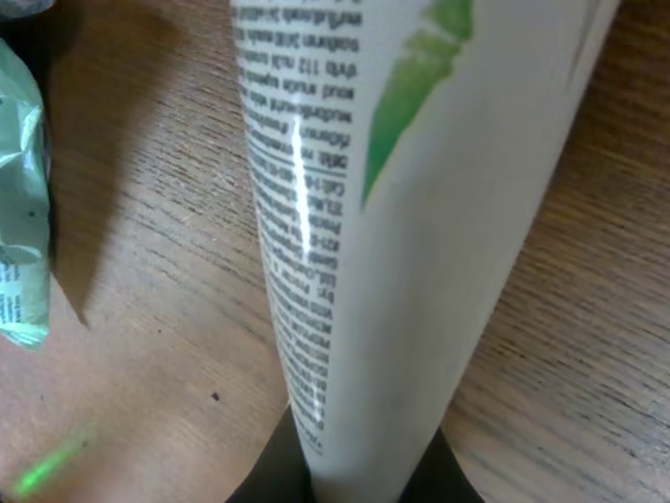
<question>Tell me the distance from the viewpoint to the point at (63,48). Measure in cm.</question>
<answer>13.2 centimetres</answer>
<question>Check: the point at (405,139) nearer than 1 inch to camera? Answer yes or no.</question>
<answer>No</answer>
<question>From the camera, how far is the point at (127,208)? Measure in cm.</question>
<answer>14.6 centimetres</answer>
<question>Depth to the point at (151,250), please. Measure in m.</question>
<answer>0.149 metres</answer>
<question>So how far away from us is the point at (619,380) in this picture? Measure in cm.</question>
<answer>9.2 centimetres</answer>
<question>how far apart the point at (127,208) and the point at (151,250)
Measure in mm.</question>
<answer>15 millimetres</answer>
